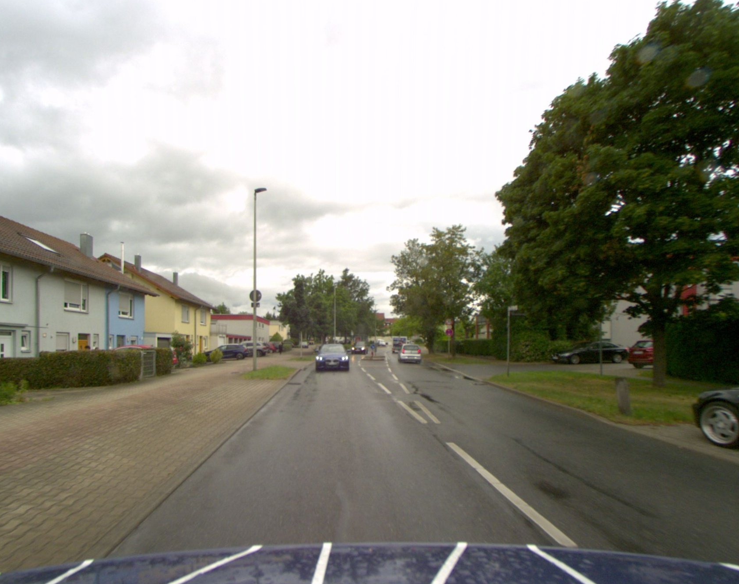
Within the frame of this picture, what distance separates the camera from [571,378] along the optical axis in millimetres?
16079

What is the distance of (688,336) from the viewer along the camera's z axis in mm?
16173

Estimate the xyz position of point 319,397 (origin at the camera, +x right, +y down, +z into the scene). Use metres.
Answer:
(-1.49, 3.05, 11.12)

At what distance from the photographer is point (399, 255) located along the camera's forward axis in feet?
142

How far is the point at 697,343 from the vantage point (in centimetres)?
1576

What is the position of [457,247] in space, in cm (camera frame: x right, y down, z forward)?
(681, -340, 3374)

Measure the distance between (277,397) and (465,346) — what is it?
109 feet

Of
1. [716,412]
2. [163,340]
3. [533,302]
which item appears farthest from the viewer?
[163,340]

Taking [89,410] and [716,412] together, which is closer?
[716,412]

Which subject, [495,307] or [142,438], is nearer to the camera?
[142,438]

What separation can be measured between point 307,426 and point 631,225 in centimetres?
860

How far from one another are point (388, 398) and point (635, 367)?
54.3ft

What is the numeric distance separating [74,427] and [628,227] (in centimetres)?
1259

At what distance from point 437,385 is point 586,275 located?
19.1 feet

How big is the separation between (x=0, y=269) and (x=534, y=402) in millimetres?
19583

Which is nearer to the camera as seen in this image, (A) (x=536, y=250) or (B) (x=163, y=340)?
(A) (x=536, y=250)

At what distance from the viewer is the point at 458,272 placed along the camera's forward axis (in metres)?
35.2

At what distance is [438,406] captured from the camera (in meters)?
9.65

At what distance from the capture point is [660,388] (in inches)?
504

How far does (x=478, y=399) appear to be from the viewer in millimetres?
10973

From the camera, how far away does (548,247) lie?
12.2m

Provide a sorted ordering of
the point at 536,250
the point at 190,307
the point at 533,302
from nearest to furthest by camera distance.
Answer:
the point at 536,250
the point at 533,302
the point at 190,307

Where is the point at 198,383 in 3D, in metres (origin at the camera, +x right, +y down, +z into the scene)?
(-6.29, 3.33, 13.63)
